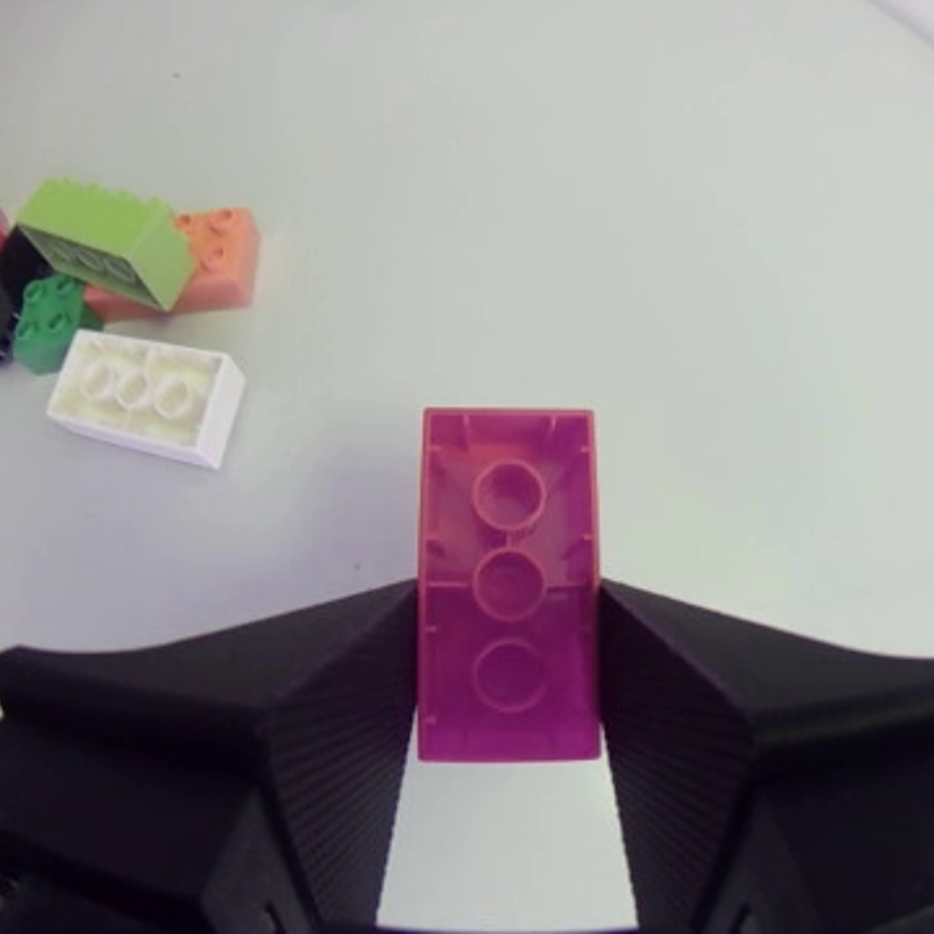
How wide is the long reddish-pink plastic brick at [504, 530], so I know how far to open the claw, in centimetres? approx. 3.4 cm
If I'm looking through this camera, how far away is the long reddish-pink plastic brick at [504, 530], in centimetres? approx. 10.9 cm
